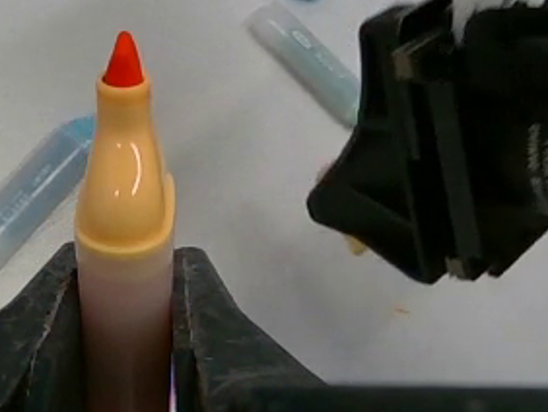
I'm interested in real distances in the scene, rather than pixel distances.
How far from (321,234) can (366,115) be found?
0.468ft

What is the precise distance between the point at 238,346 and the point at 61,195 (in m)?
0.279

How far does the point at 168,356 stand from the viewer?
0.123 metres

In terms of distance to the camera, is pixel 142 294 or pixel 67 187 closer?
pixel 142 294

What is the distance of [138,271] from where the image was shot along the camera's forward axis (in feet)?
0.346

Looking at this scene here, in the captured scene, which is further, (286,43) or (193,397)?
(286,43)

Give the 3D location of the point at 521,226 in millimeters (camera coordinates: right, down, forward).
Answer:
(84, 7, 278)

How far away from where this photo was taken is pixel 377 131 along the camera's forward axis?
0.925 ft

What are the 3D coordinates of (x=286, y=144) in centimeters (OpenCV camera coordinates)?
(0.6, -3.4, 42.3)

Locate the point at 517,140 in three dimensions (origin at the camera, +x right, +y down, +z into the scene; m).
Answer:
(0.074, -0.020, 0.245)

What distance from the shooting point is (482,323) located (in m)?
0.442

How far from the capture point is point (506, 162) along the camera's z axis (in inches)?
9.89

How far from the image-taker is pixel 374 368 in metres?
0.405

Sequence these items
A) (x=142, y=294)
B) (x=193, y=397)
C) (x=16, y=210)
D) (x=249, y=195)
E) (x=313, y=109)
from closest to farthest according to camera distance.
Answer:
(x=193, y=397) < (x=142, y=294) < (x=16, y=210) < (x=249, y=195) < (x=313, y=109)

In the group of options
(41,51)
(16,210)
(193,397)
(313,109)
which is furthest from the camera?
(313,109)

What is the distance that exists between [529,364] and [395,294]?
0.290ft

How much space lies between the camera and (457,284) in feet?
1.452

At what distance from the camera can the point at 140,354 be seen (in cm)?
11.6

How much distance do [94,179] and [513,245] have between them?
0.704 feet

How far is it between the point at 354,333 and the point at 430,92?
0.191 meters

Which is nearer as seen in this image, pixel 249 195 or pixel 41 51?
pixel 41 51

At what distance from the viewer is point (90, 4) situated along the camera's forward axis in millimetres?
397

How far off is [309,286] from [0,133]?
0.175 m
